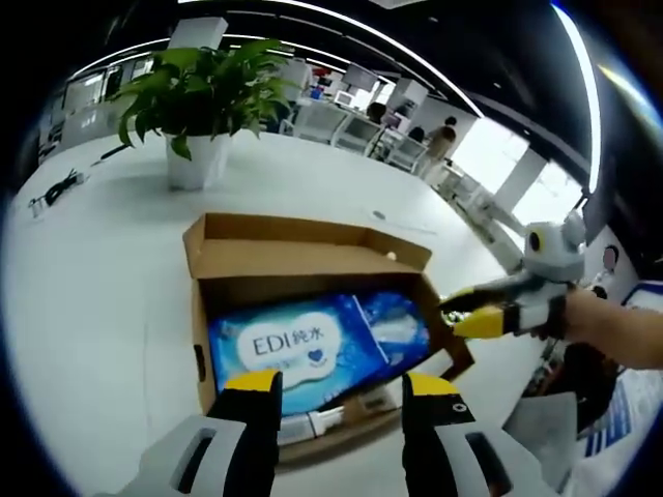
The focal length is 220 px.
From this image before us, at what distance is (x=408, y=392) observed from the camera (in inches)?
3.34

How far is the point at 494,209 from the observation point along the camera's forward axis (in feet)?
12.841

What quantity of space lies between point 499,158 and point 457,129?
1415 millimetres

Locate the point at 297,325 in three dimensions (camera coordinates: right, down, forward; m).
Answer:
(-0.047, 0.061, 0.224)

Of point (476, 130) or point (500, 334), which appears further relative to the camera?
point (476, 130)

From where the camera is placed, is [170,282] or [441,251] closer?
[170,282]

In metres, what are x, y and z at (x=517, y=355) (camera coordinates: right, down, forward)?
(0.491, 0.246, 0.430)

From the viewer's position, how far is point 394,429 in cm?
21.8

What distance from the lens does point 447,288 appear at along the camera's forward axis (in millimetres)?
478

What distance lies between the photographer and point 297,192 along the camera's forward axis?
498 millimetres

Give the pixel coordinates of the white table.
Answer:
[93, 279]

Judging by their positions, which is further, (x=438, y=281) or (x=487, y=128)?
(x=487, y=128)

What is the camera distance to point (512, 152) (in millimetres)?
3415

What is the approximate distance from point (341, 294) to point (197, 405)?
213 millimetres

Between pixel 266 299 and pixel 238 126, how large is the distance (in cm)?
34.9

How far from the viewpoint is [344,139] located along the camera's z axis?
2195mm

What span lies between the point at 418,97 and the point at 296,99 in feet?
15.282

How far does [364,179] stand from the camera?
0.742 m
